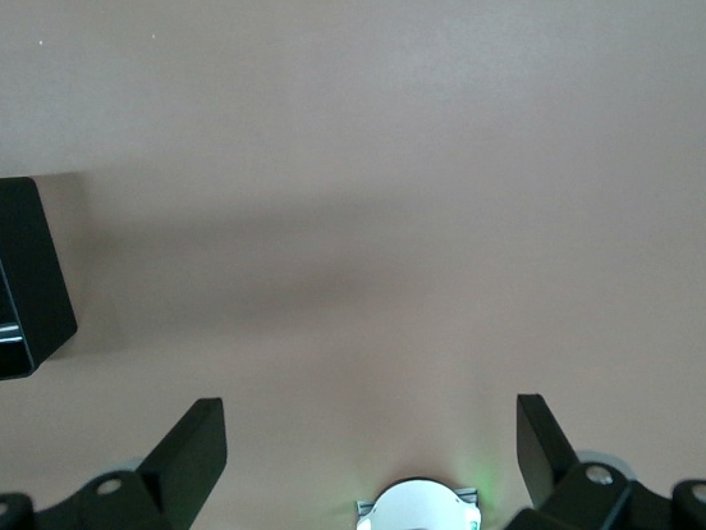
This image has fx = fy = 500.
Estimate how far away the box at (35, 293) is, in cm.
63.6
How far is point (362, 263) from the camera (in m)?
0.677
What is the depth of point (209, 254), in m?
0.672
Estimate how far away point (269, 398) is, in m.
0.720
